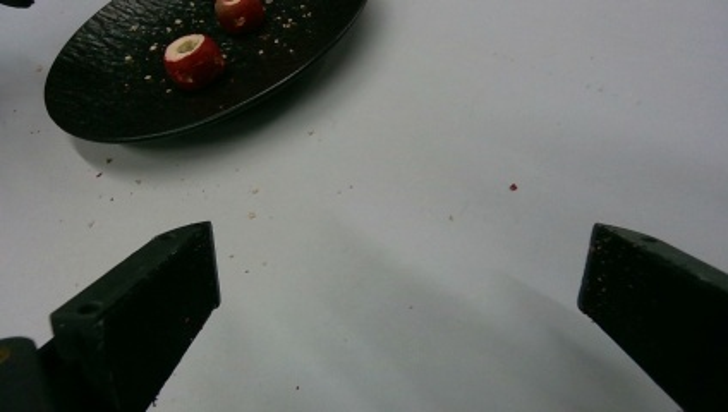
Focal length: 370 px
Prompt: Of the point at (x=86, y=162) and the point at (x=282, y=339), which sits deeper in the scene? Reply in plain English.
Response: That's the point at (x=86, y=162).

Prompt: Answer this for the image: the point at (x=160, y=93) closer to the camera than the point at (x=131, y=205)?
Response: Nope

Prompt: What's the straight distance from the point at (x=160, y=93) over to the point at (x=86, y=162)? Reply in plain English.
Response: Estimated: 56 millimetres.

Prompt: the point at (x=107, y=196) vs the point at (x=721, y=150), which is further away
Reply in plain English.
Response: The point at (x=107, y=196) is further away.

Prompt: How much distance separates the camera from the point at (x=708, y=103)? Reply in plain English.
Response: The camera is 142 millimetres from the point at (x=708, y=103).

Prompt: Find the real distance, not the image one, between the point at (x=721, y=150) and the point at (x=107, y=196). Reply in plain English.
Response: ~263 millimetres

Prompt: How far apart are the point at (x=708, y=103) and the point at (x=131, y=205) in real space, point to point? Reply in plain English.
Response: Somewhere around 252 millimetres.

